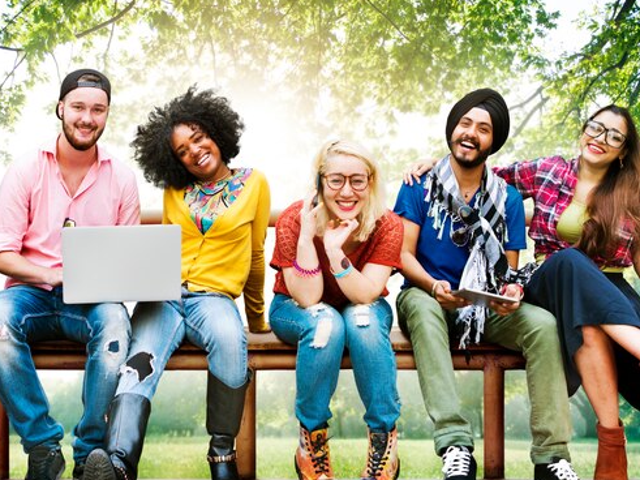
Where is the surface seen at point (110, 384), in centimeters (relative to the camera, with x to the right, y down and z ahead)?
(-57, 39, 208)

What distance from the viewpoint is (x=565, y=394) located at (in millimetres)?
2152

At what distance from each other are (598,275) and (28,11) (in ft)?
21.7

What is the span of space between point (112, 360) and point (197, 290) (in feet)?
1.19

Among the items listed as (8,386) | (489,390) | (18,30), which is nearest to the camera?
(8,386)

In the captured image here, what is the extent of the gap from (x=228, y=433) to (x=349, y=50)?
597 centimetres

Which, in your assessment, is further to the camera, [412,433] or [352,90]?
[412,433]

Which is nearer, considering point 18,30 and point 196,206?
point 196,206

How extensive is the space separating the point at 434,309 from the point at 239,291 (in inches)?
24.4

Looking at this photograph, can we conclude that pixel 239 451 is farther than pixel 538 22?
No

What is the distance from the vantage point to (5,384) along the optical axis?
210 cm

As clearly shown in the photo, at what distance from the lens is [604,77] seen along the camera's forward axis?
24.6 ft

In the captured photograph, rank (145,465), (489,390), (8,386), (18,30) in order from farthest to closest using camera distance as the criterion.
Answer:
(145,465), (18,30), (489,390), (8,386)

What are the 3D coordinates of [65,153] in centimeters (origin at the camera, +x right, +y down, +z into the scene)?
(-82, -28, 247)

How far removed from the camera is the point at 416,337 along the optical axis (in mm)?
2224

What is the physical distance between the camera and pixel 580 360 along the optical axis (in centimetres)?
216

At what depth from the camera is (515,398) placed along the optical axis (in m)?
12.5

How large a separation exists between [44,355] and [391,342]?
1056mm

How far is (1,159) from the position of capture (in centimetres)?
766

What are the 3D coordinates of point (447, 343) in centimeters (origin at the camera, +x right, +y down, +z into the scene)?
(37, 30, 221)

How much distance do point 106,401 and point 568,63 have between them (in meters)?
6.65

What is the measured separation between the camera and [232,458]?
7.23ft

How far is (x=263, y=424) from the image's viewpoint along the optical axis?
445 inches
